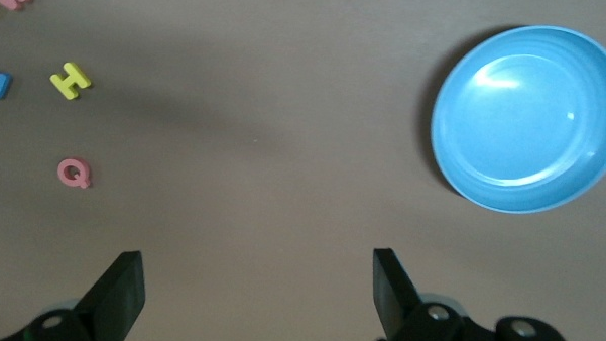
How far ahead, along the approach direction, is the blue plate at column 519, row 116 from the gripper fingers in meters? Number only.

0.251

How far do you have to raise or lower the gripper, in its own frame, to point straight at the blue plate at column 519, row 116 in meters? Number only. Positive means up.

0.026

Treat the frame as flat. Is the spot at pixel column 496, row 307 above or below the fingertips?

below

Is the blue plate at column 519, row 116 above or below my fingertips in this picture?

above

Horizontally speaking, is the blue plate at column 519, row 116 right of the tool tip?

yes

